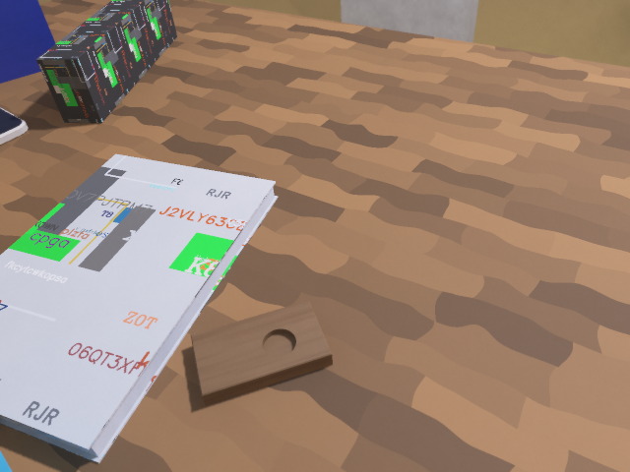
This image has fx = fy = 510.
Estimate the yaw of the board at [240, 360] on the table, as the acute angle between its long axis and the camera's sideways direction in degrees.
roughly 18 degrees
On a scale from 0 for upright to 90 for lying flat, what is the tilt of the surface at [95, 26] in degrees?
roughly 90 degrees
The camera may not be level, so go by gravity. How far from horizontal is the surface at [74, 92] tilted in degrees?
roughly 90 degrees
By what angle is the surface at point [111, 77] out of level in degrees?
roughly 90 degrees
